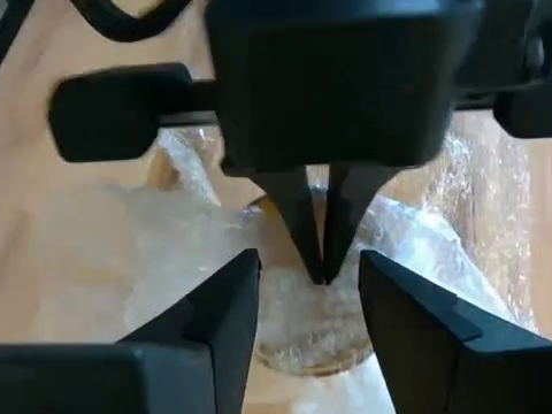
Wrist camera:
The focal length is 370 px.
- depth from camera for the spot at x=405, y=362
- Close to 75 mm.
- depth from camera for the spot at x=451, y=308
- Close to 69 mm.
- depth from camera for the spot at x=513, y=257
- Close to 242 mm.
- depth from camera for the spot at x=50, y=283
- Close to 234 mm.
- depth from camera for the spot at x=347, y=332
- Close to 136 mm.
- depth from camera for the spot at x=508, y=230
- Close to 247 mm.
